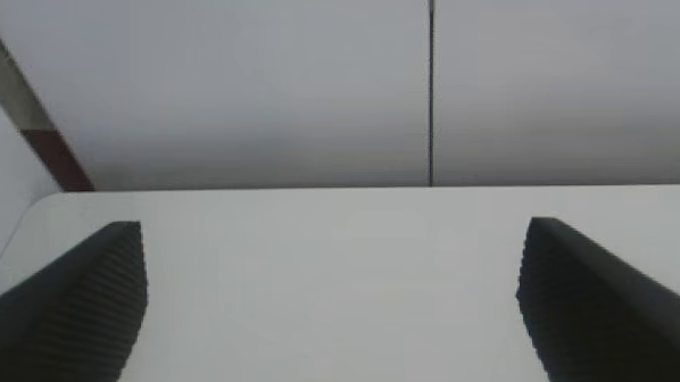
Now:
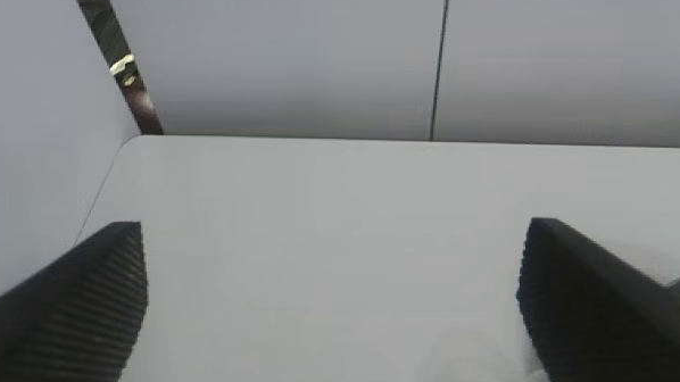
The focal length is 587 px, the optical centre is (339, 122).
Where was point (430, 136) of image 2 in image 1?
[429, 183]
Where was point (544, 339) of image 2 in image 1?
on the gripper
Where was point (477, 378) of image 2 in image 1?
out of view
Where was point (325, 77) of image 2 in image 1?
[289, 116]
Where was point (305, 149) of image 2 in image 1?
[261, 211]
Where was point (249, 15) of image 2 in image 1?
[180, 36]
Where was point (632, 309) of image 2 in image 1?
on the gripper
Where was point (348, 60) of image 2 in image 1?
[316, 93]
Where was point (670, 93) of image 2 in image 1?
out of view
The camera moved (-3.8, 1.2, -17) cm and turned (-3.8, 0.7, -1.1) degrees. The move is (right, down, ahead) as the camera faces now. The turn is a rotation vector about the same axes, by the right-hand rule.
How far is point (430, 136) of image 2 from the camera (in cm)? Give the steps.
Same point in image 1: (429, 183)
Lens distortion: small
Corrected for the turn = (429, 183) rotated by (3.8, -0.7, 1.1) degrees = (420, 145)
Parallax in x = 420 - 430 = -10 px
Pixels from centre = 420 - 339 = 81 px
Depth = (focal length * move right - pixels from centre * move ahead) / parallax = (587 * (-3.8) - 81 * (-17)) / (-10) = (-2230.6 - (-1377)) / (-10) = -853.6 / (-10) = 85.4 cm
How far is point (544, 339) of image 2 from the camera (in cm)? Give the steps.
Same point in image 1: it moves with the camera, so can't triangulate
Estimated depth ≈ 11.3 cm
